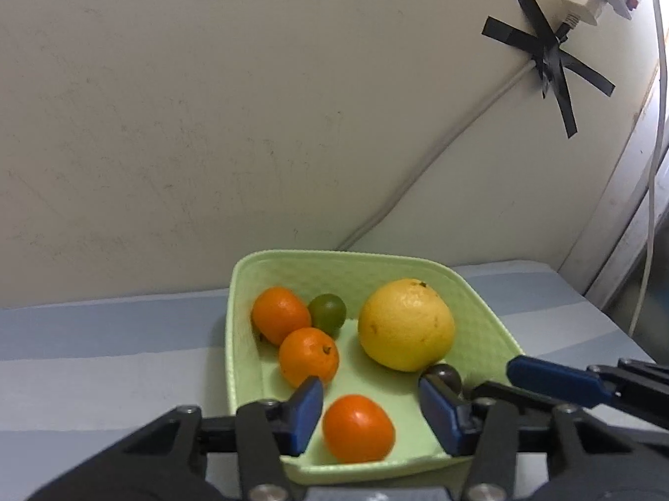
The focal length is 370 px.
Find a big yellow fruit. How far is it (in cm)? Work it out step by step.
Position in the image: (406, 324)
Opposite edges: (374, 291), (435, 362)
Apparent span = sqrt((435 - 374)^2 + (362 - 291)^2) = 94 px
Actual span: about 6.3 cm
Depth = focal length * actual span / apparent span = 370 * 6.3 / 94 = 24.8 cm
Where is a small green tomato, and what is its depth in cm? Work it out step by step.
Position in the image: (327, 312)
Opposite edges: (309, 302), (344, 321)
Apparent span = sqrt((344 - 309)^2 + (321 - 302)^2) = 40 px
Actual span: about 2.9 cm
Depth = focal length * actual span / apparent span = 370 * 2.9 / 40 = 26.8 cm
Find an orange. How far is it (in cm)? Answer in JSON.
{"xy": [359, 428], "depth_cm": 17.1}
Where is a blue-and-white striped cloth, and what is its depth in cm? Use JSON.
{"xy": [96, 354], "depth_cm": 20.0}
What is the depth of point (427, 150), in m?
0.309
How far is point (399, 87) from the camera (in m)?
0.257
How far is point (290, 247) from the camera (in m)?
0.313
